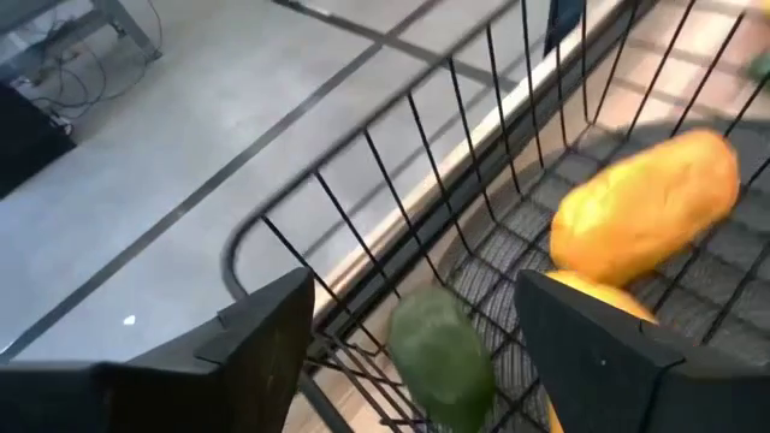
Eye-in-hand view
Which direction should the green fruit at <439, 354> be nudged, left or right, to bring it sideways toward the orange-yellow fruit at <632, 215> in the picture? Answer: right
Turning the photo 90 degrees so its right edge becomes the bottom, would the orange-yellow fruit at <632, 215> be below or above the gripper? Answer: below
Which side of centre would the basket at <638, 79> appear on in a copy of this photo wrongly mirrored left-to-right once, left or right? Answer: left
